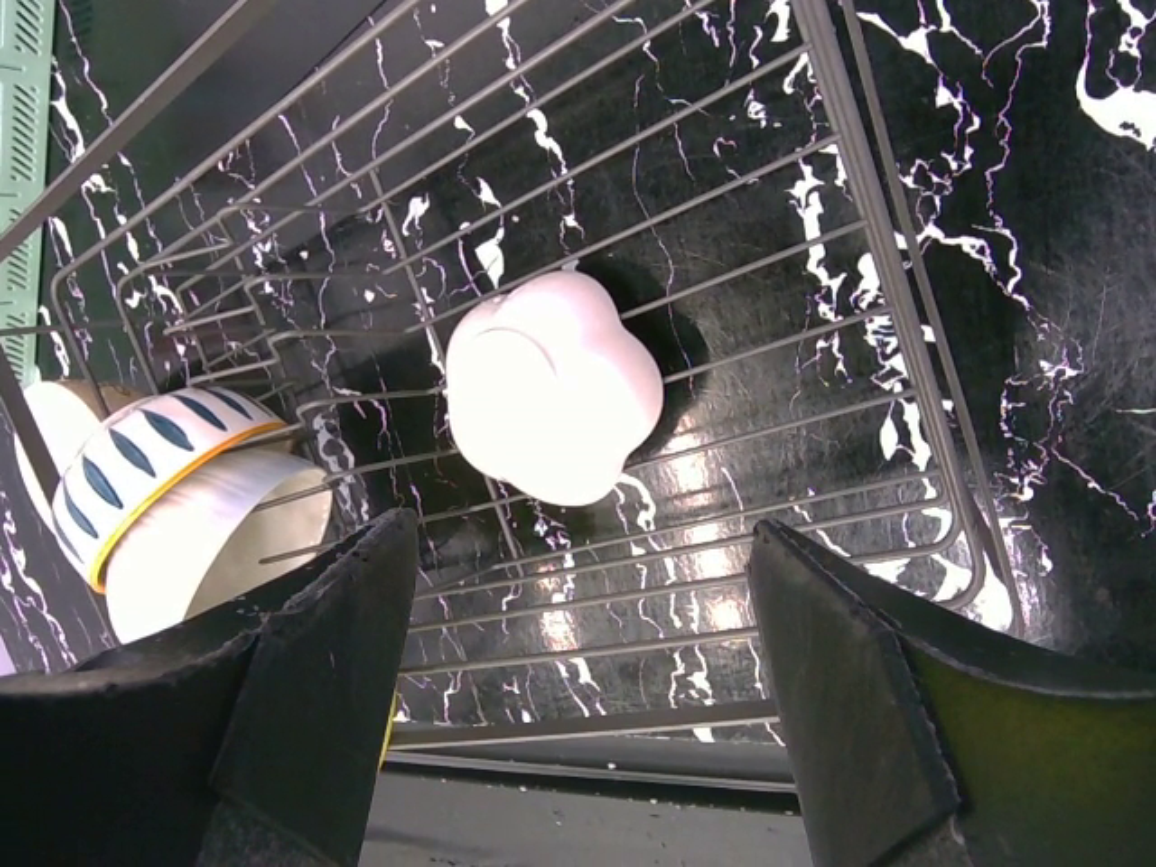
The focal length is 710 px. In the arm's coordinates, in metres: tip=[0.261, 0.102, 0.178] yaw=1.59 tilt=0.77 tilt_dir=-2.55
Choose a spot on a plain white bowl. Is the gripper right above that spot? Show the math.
Plain white bowl: at (551, 383)
Going straight down, the gripper lands at: (769, 400)
Offset right in the image: about -0.065 m
Offset up in the image: about 0.012 m
Image right, in the arm's axes = (cos(yaw), sin(yaw)) = (cos(1.59), sin(1.59)) = (-0.019, 1.000)
Image up, in the arm's axes = (-sin(yaw), cos(yaw)) = (-1.000, -0.019)
Move = offset right * image right + offset up * image up = -0.065 * (-0.019, 1.000) + 0.012 * (-1.000, -0.019) = (-0.011, -0.065) m
Goal = tip + move = (0.261, 0.102) + (-0.011, -0.065) = (0.250, 0.037) m
Length of the move = sqrt((-0.011)^2 + (-0.065)^2) = 0.066 m
Lined up (within 0.02 m)? 0.066 >= 0.02, so no
